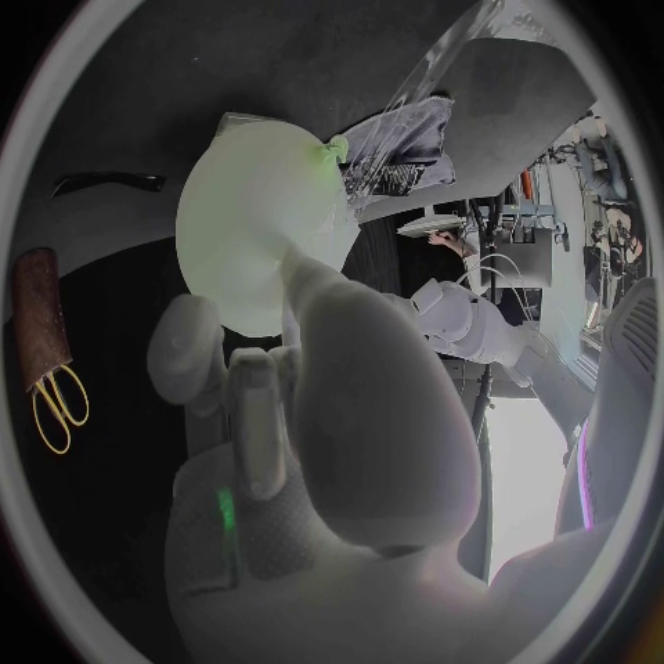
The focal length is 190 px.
(1) Estimate the distance between the camera and the spot at 417,150. Use cm.
Solution: 19.4 centimeters or so.
(2) Check if the spot at 484,378 is closer to camera than the spot at 446,148. True or false?
Solution: False.
(3) Based on this photo, what's the distance between the spot at 174,201 and the spot at 484,378? Use cm.
Solution: I'd say 87.6 centimeters.
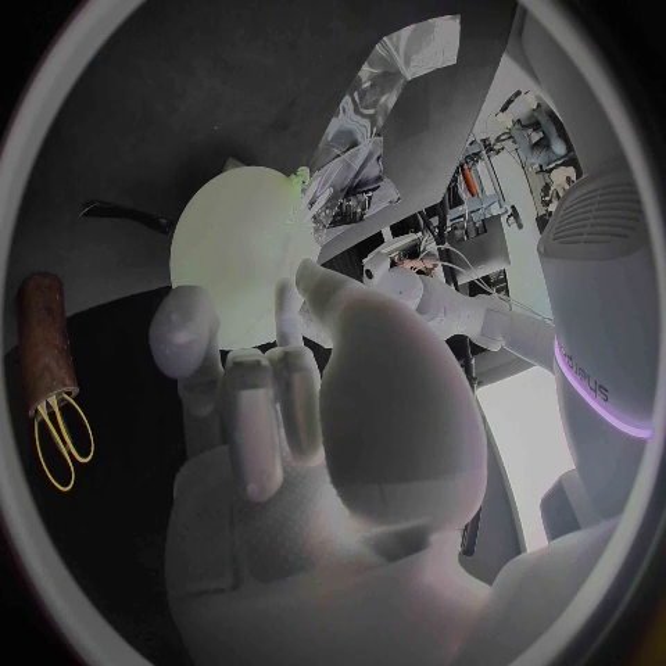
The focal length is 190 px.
(4) Estimate the distance between the camera and the spot at 407,174. Use cm.
Solution: 32.9 centimeters or so.
(5) Check if the spot at 473,254 is closer to camera than the spot at 206,171. True or false?
Solution: False.
(6) Based on this photo, what's the distance between the spot at 391,153 and the spot at 206,171? Use cm.
Solution: I'd say 28.1 centimeters.
